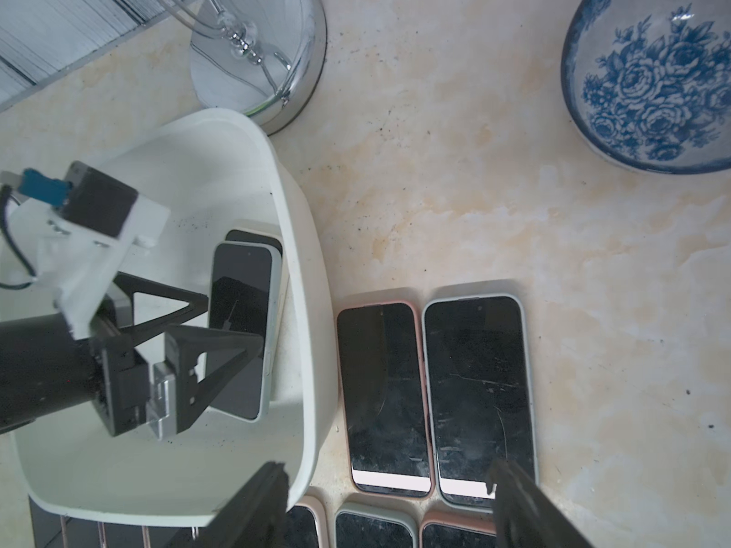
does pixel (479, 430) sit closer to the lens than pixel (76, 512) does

yes

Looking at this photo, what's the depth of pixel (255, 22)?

11.7 inches

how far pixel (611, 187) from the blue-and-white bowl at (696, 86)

2.5 inches

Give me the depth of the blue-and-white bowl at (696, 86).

6.7 inches

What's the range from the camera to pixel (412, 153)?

9.9 inches

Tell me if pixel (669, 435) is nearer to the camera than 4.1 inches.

no

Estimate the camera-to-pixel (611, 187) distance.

7.7 inches

